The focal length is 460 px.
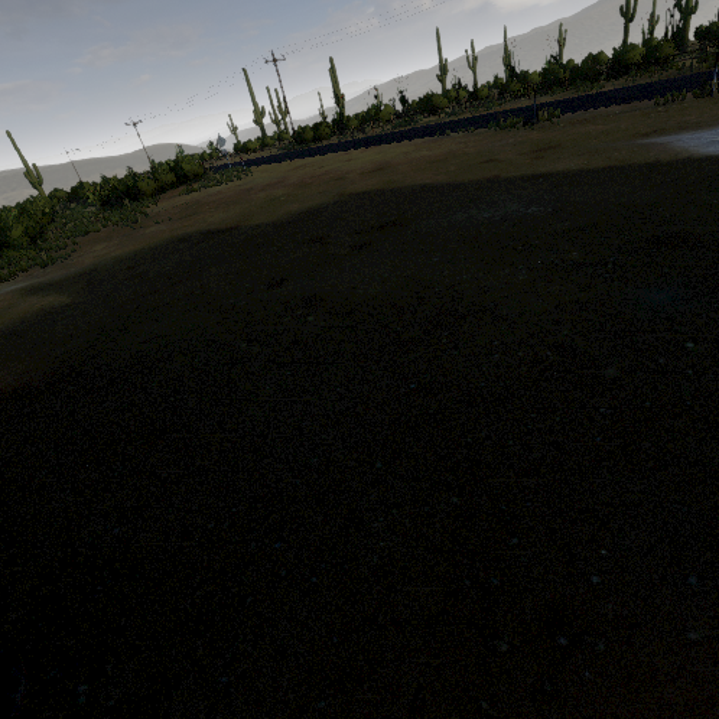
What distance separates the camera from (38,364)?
7.43 m

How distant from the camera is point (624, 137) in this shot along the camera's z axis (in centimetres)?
1260

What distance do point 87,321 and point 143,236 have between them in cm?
1134

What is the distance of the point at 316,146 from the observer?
43875mm

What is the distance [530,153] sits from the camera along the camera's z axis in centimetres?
1402

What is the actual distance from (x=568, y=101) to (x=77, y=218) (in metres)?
31.3

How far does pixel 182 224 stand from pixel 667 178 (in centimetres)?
1683

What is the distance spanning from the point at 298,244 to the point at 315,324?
16.9 ft

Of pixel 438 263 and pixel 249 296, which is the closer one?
pixel 438 263

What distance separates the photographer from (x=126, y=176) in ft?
137

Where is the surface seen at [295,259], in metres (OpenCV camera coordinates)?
(-1.27, -1.99, 9.72)

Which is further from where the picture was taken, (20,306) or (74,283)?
(74,283)

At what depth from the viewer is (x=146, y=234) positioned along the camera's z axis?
19.4 m

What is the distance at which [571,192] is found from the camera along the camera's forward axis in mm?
8907

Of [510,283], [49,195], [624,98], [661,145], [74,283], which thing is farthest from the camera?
[49,195]

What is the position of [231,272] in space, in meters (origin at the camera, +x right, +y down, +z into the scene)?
(-2.62, -1.76, 10.00)

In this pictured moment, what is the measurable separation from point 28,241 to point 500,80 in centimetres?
6860

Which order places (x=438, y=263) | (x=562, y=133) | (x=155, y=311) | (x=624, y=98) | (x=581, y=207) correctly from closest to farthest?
(x=438, y=263) → (x=581, y=207) → (x=155, y=311) → (x=562, y=133) → (x=624, y=98)

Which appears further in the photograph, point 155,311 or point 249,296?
point 155,311

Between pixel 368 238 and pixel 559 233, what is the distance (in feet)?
13.1

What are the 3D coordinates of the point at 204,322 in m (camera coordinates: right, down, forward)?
(-2.35, -0.52, 7.33)

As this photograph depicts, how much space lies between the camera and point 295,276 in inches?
338

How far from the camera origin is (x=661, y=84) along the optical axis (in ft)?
69.1
